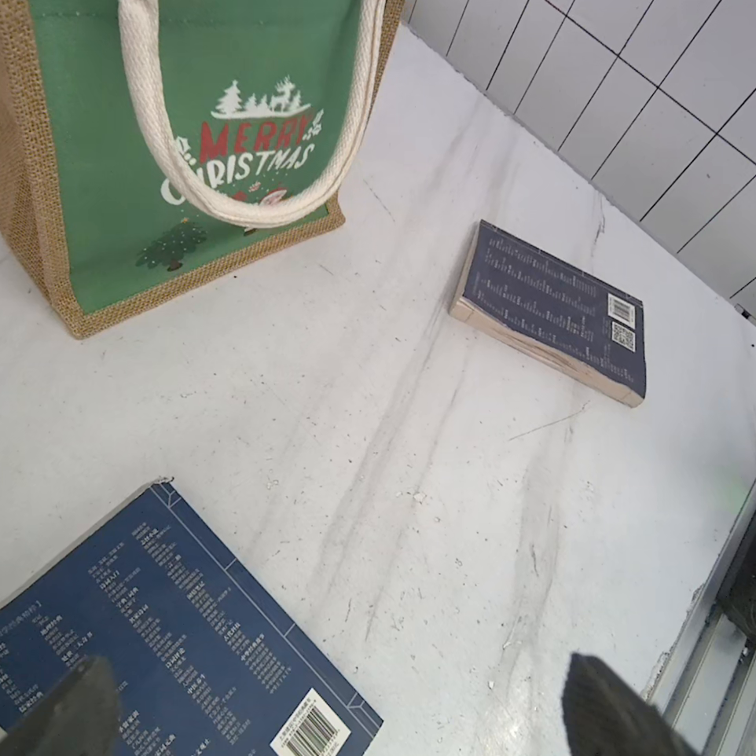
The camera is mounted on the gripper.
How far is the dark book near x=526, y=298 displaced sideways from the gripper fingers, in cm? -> Should be 17.8 cm to the right.
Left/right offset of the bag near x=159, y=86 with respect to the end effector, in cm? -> Probably 7.5 cm to the left.
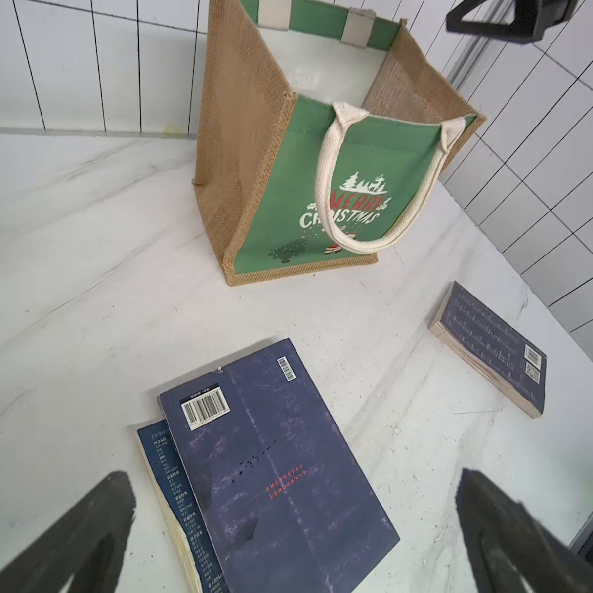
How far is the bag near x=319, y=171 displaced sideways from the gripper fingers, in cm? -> Should be 2.6 cm to the right.
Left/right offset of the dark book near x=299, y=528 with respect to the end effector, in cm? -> Probably 0.9 cm to the right.
